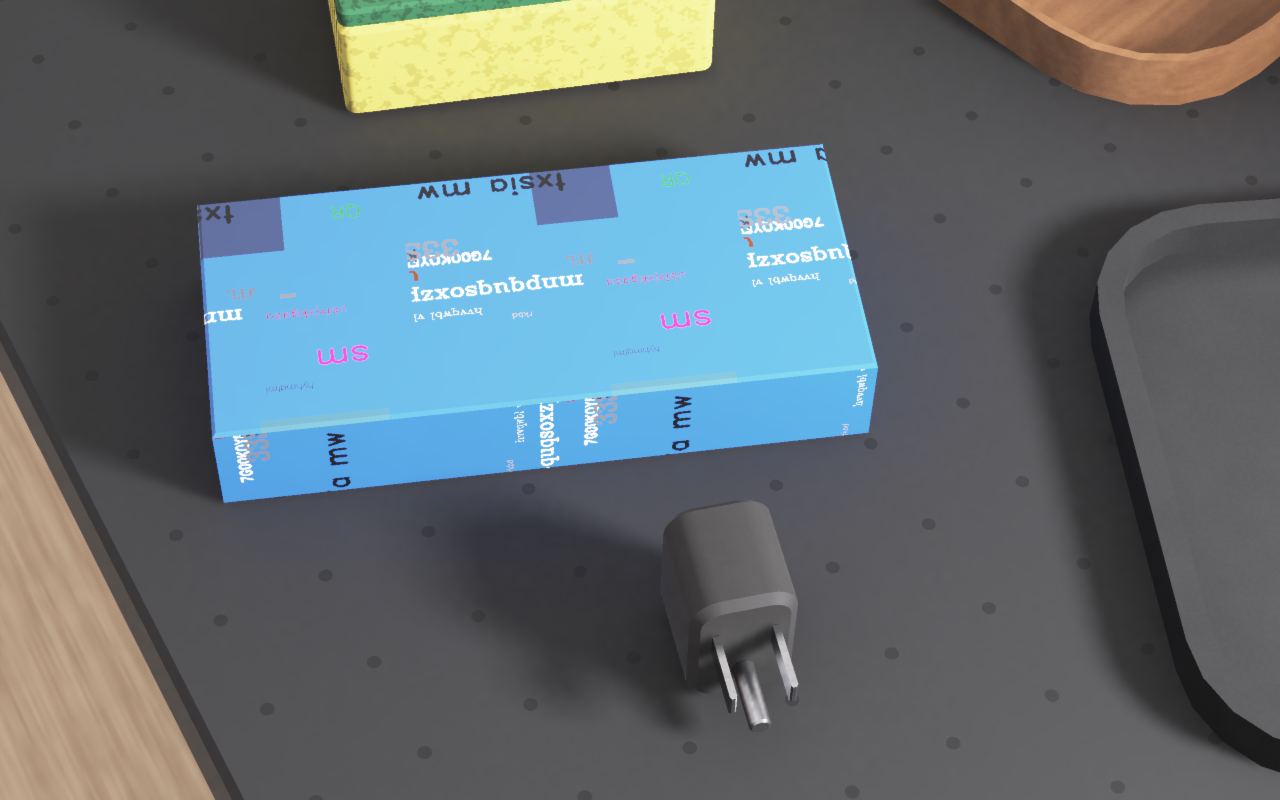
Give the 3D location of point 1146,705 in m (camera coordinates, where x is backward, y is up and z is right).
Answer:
(-0.581, -0.065, 0.107)

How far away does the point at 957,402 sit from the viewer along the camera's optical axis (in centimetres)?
62.8

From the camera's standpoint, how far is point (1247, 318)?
640 mm

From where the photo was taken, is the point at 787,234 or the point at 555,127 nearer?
the point at 787,234

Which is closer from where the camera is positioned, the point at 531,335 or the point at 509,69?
the point at 531,335

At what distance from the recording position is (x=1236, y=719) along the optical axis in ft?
1.862

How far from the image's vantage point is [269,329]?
0.604 m

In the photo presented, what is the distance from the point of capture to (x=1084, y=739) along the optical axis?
0.576 m

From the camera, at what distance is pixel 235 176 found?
66.4 cm

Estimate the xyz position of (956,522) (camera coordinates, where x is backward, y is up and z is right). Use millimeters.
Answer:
(-608, -27, 70)

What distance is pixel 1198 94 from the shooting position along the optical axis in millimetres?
683

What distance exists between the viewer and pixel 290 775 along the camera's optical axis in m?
0.567

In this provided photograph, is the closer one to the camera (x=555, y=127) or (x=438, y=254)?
(x=438, y=254)

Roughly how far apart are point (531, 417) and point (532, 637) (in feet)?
0.158

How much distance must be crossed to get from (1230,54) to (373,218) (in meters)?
0.216

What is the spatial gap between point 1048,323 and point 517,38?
14.5cm

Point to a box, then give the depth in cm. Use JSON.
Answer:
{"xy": [530, 322], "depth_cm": 60.7}

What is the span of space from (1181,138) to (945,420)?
10.8 cm
